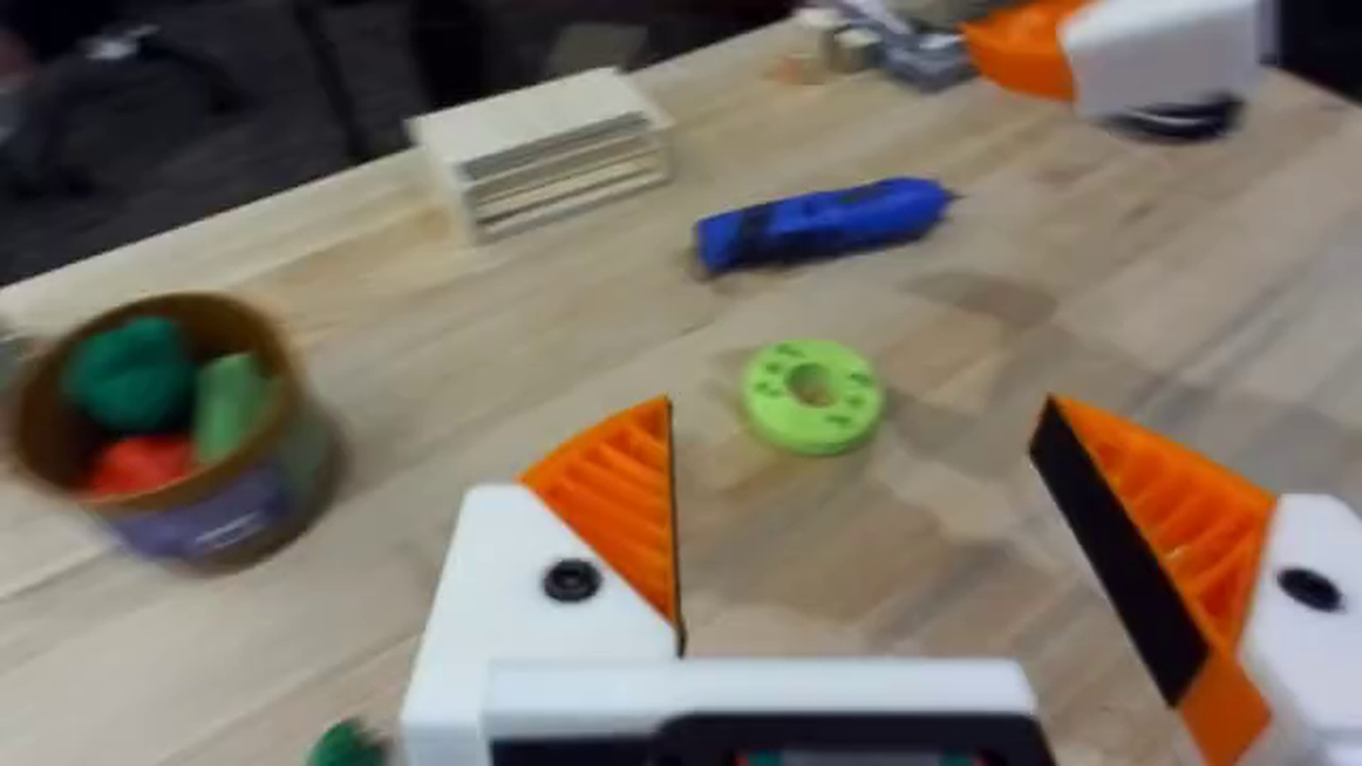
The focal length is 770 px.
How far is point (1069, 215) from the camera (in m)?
0.651
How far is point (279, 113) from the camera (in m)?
2.283
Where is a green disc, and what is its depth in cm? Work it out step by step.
Pixel: (811, 384)
Edges: (743, 397), (882, 397)
Size in pixels = 882 - 743 = 139 px
Real size ≈ 8.9 cm
Distance = focal length · real size / size in pixels = 770 · 8.9 / 139 = 49.3 cm
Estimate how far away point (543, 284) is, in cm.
58.8
